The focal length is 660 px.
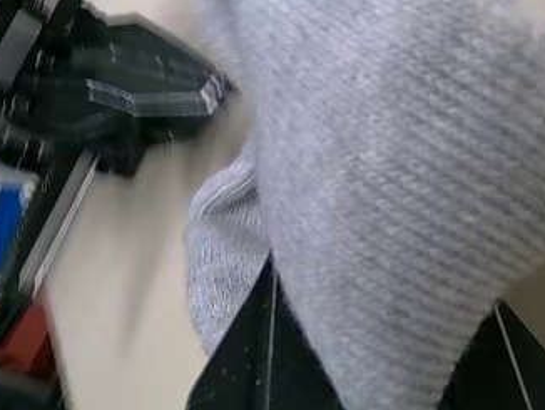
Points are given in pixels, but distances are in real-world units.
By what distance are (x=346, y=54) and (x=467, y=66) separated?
11mm

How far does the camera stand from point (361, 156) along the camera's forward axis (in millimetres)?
58

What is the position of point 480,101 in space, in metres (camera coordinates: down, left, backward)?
(-0.009, -0.018, -0.054)

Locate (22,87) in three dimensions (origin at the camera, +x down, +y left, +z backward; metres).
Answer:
(-0.034, 0.071, -0.193)

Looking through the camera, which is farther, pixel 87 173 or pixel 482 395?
pixel 87 173

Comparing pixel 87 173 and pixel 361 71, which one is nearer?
pixel 361 71

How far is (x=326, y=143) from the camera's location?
0.199ft

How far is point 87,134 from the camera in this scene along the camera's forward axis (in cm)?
19.3

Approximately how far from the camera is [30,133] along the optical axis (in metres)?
0.19

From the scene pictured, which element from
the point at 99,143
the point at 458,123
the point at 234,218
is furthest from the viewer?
the point at 99,143

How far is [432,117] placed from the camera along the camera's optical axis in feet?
0.18

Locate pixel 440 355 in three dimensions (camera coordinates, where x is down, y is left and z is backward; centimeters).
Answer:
(1.3, -1.5, -5.9)

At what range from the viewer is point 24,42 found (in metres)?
0.19

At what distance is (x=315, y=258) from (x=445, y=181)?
15mm

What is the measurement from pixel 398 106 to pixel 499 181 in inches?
0.42

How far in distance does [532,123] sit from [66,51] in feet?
0.55

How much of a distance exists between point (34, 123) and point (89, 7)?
41 mm

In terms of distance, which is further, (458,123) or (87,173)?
(87,173)

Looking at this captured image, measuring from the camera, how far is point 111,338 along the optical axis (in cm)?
25.1

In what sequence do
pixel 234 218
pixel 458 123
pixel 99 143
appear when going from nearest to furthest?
pixel 458 123 < pixel 234 218 < pixel 99 143

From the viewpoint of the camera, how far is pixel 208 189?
0.434 feet

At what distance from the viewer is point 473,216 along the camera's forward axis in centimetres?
5.6

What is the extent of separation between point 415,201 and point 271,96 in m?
0.02
